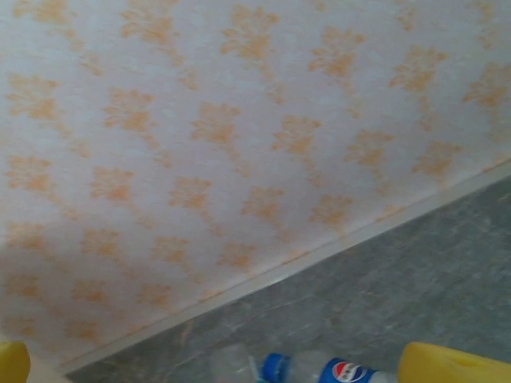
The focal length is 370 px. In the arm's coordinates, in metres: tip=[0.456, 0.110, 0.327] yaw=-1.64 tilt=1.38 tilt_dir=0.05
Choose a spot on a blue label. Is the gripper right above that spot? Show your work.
Blue label: pixel (345, 379)
Where the gripper would land: below the picture
Gap right in the picture ≈ -0.016 m
Gap up in the picture ≈ 0.110 m
Picture right, in the arm's axes = (cos(yaw), sin(yaw)) = (cos(-1.64), sin(-1.64)) = (-0.069, -0.998)
Picture up, in the arm's axes = (-sin(yaw), cos(yaw)) = (0.998, -0.069)
Move = gap right × picture right + gap up × picture up = -0.016 × (-0.069, -0.998) + 0.110 × (0.998, -0.069) = (0.111, 0.008) m
Goal = tip + move = (0.456, 0.110) + (0.111, 0.008) = (0.567, 0.118) m
Distance to move = √(0.111² + 0.008²) = 0.111 m
Lined up (within 0.02 m)? 0.111 ≥ 0.02, so no
